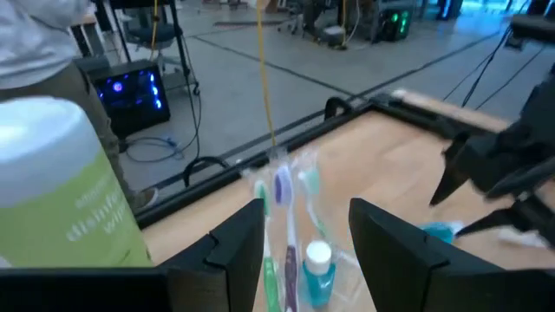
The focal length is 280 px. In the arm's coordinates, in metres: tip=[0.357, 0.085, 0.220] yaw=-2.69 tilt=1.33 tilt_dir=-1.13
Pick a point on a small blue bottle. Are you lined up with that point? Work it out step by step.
Small blue bottle: pixel (318, 268)
Where the gripper would land, going straight down: below the image
Gap right in the image ≈ 0.029 m
Gap up in the image ≈ 0.077 m
Image right, in the arm's axes = (cos(yaw), sin(yaw)) = (cos(-2.69), sin(-2.69)) = (-0.900, -0.436)
Image up, in the arm's axes = (-sin(yaw), cos(yaw)) = (0.436, -0.900)
Move = gap right × image right + gap up × image up = 0.029 × (-0.900, -0.436) + 0.077 × (0.436, -0.900) = (0.007, -0.082) m
New position = tip + move = (0.357, 0.085) + (0.007, -0.082) = (0.364, 0.003) m
Distance to move = √(0.007² + (-0.082)²) = 0.082 m
Lined up (within 0.02 m)? 0.082 ≥ 0.02, so no
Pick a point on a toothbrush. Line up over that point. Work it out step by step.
Toothbrush: pixel (261, 189)
Where the gripper would land, going straight down: below the image
Gap right in the image ≈ -0.033 m
Gap up in the image ≈ 0.271 m
Image right, in the arm's axes = (cos(yaw), sin(yaw)) = (cos(-2.69), sin(-2.69)) = (-0.900, -0.436)
Image up, in the arm's axes = (-sin(yaw), cos(yaw)) = (0.436, -0.900)
Move = gap right × image right + gap up × image up = -0.033 × (-0.900, -0.436) + 0.271 × (0.436, -0.900) = (0.148, -0.230) m
New position = tip + move = (0.357, 0.085) + (0.148, -0.230) = (0.505, -0.145) m
Distance to move = √(0.148² + (-0.230)²) = 0.274 m
Already lined up (within 0.02 m)? 0.274 ≥ 0.02, so no
